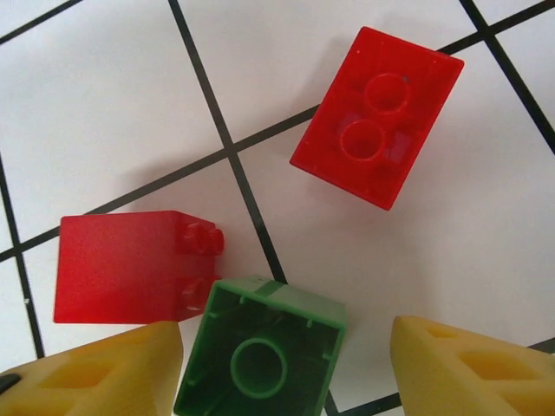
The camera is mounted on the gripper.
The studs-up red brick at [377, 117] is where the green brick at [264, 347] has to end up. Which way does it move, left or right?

right

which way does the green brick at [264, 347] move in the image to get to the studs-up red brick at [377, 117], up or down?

up

